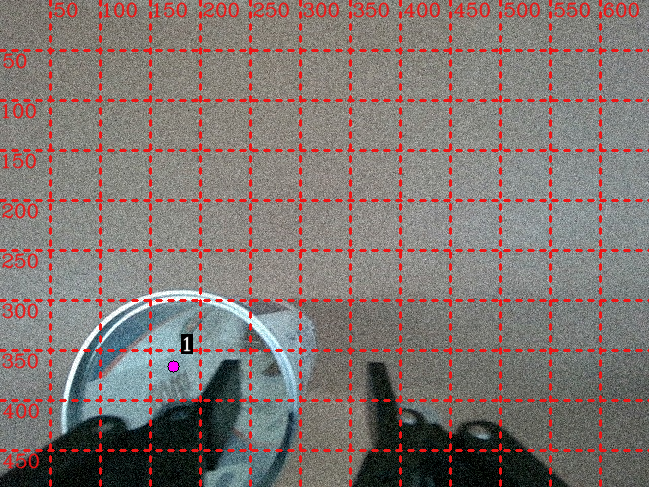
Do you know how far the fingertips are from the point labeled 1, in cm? Distance is 8.4 cm.
